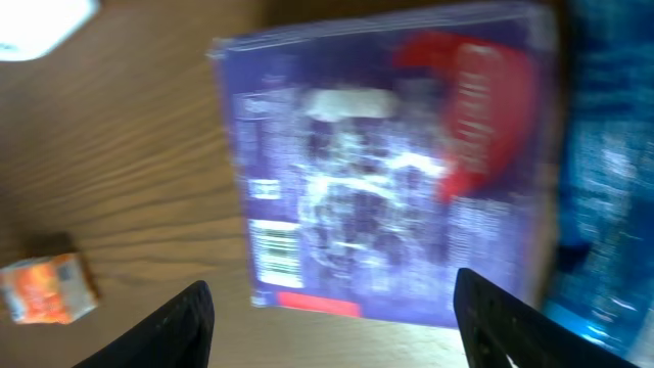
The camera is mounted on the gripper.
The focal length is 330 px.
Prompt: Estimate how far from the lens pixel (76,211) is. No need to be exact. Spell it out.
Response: eleven inches

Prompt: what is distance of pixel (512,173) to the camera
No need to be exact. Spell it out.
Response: four inches

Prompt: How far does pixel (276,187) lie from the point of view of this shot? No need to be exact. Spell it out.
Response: five inches

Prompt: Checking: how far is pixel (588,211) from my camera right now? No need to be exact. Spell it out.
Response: six inches

